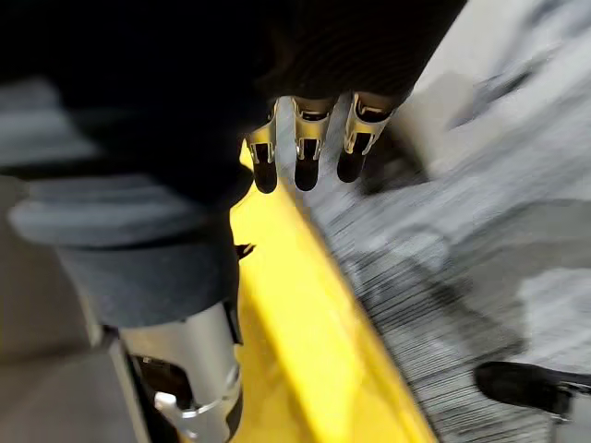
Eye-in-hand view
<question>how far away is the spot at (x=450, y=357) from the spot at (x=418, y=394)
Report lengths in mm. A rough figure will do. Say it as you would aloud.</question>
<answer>Ninety-seven millimetres.</answer>
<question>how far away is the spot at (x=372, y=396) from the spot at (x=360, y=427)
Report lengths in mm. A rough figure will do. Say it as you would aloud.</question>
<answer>Forty-two millimetres.</answer>
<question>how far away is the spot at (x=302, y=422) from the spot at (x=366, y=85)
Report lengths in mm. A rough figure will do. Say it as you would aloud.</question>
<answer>Four hundred fifty-one millimetres.</answer>
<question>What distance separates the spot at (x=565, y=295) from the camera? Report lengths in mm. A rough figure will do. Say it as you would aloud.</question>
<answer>Four hundred twenty-three millimetres.</answer>
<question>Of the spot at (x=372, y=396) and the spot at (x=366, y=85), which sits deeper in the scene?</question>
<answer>The spot at (x=372, y=396).</answer>
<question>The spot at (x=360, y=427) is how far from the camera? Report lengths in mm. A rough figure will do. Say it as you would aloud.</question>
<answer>Three hundred seventy-four millimetres.</answer>
